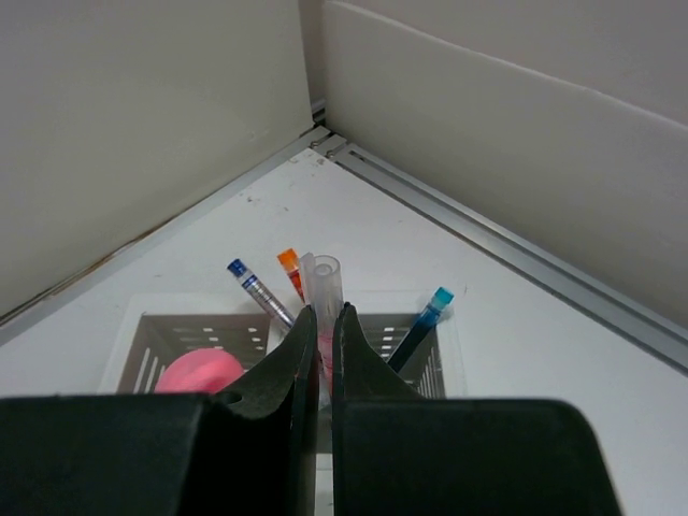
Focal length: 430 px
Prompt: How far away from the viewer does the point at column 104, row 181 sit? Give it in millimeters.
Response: 410 millimeters

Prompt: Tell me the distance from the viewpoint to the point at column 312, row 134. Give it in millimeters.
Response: 567 millimeters

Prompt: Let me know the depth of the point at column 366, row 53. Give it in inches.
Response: 18.9 inches

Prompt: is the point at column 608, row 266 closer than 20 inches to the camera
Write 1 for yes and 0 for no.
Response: 1

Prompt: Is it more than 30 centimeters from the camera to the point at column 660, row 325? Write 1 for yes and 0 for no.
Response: 1

